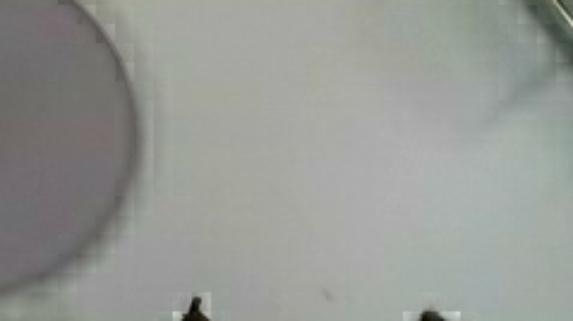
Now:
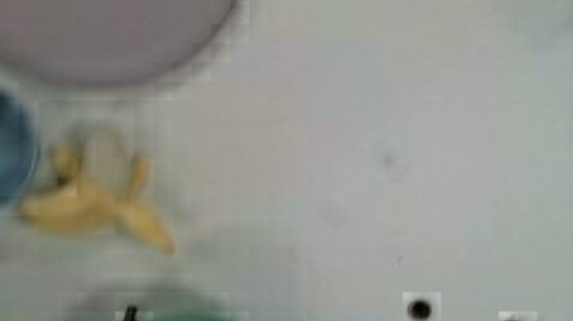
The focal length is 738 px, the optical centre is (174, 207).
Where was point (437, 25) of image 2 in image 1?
out of view
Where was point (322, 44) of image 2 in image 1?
out of view
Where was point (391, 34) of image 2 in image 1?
out of view
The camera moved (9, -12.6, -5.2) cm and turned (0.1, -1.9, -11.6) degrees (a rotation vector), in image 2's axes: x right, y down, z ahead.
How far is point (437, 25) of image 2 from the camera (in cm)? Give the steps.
Match in image 1: out of view, so can't triangulate
Depth ≈ 58.6 cm
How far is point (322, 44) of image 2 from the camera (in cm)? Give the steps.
Match in image 1: out of view, so can't triangulate
Depth ≈ 58.9 cm
